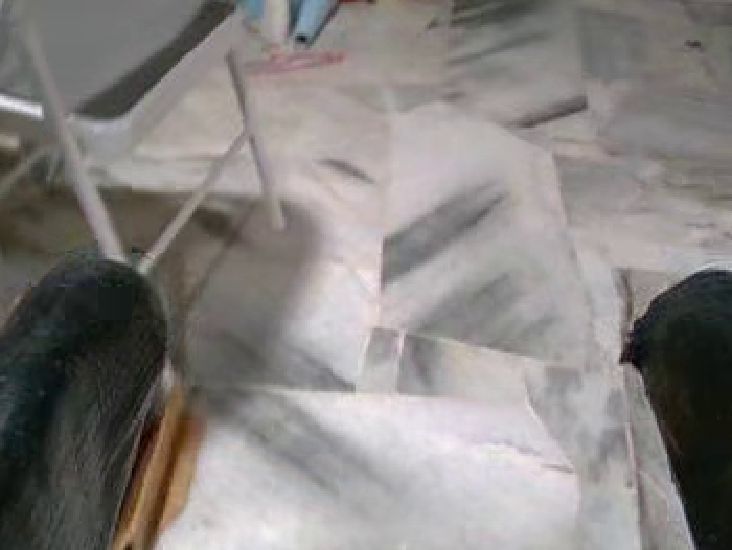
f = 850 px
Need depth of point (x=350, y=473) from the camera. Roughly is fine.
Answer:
1.00 m
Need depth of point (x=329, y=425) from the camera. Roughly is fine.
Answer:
1.05 m
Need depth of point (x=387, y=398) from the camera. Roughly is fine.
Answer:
1.10 m
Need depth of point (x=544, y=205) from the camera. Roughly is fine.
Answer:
1.46 m
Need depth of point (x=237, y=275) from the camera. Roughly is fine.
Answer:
1.27 m
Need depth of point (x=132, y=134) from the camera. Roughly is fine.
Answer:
0.88 m
